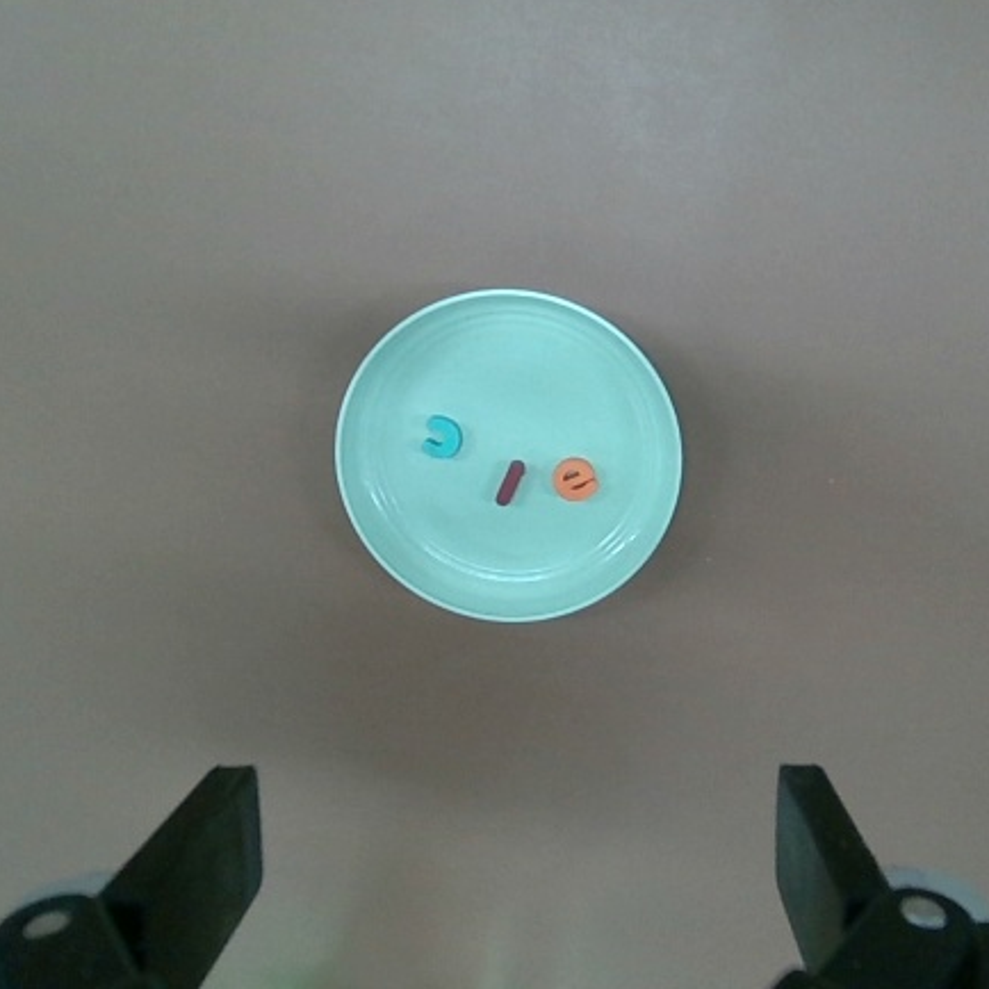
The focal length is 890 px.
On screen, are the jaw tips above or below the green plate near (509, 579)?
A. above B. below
B.
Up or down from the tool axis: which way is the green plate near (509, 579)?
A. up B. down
B.
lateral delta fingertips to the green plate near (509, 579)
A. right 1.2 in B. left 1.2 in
B.
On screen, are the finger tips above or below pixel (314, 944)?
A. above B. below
A.
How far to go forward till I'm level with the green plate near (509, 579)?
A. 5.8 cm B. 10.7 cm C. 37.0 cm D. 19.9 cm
C.
